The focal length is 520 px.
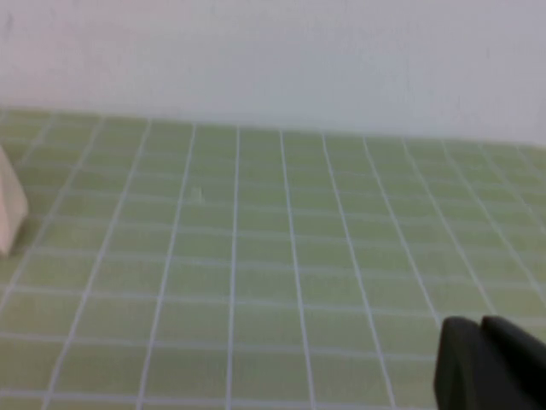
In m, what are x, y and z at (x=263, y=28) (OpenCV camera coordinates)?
(-0.009, -0.203, 0.564)

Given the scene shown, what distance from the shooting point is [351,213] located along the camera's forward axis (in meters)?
0.497

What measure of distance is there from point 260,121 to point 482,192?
0.874 ft

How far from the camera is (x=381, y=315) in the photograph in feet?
1.273

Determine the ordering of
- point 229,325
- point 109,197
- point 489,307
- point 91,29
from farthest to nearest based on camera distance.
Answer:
point 91,29
point 109,197
point 489,307
point 229,325

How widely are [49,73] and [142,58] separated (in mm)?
101

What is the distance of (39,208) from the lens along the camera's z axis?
42.8cm

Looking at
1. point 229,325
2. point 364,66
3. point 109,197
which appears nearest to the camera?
point 229,325

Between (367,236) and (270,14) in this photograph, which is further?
(270,14)

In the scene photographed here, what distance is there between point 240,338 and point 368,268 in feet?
0.451

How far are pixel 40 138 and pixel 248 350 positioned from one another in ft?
1.065

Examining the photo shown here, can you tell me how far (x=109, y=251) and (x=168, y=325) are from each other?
0.088 meters

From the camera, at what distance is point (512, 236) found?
509 mm

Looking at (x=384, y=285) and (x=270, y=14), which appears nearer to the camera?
(x=384, y=285)

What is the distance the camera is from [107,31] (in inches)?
21.43

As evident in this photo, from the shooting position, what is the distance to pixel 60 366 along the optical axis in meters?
0.310

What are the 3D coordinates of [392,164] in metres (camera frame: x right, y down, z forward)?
(0.139, -0.059, 0.596)

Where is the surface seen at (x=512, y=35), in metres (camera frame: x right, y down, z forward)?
(0.279, -0.209, 0.604)

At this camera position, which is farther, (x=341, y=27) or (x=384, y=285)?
(x=341, y=27)

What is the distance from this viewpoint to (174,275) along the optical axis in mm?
388

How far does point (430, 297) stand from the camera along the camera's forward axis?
1.359ft

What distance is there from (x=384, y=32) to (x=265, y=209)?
0.260 metres

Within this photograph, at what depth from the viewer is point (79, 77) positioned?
1.867 ft
